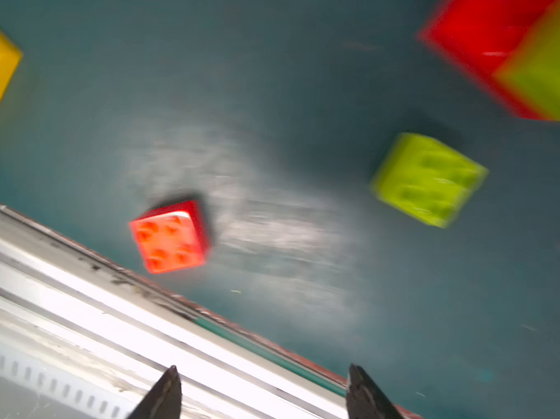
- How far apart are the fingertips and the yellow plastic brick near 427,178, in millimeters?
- My estimate: 117 millimeters.
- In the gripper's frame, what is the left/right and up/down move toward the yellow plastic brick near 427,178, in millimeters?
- Move 82 millimeters right and 48 millimeters up.
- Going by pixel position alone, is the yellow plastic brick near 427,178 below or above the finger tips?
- In the image, the yellow plastic brick near 427,178 is above the finger tips.
